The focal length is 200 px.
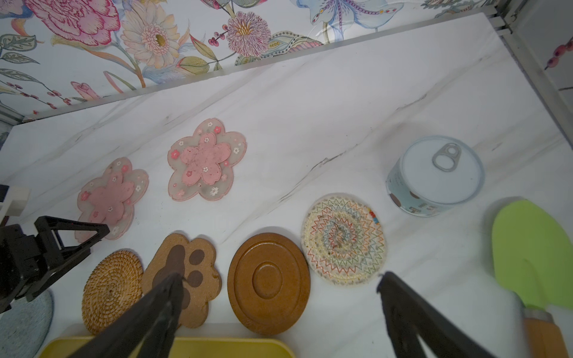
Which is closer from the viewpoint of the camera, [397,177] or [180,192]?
[397,177]

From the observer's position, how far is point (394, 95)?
31.7 centimetres

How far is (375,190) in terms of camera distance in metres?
0.274

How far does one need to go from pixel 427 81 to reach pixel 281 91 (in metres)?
0.235

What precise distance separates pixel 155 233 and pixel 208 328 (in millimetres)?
161

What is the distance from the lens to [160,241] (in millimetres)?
321

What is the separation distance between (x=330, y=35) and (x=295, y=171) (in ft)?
0.945

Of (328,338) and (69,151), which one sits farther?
(69,151)

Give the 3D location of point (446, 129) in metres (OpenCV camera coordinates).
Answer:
(0.234, -0.052, 0.280)

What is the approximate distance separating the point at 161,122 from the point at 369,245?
43.3 centimetres

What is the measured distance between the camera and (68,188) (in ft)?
1.352

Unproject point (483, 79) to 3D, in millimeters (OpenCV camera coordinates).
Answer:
(300, -123, 293)

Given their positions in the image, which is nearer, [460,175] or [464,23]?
[460,175]

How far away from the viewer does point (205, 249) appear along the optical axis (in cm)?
29.2

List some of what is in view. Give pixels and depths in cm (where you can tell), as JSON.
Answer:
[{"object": "wooden handle", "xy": [544, 336]}, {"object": "white-blue tin", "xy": [434, 177], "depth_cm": 20.8}]

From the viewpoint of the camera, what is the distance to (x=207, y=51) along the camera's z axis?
1.422 feet

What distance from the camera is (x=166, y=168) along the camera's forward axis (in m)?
0.370

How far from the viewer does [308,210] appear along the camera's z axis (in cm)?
27.8
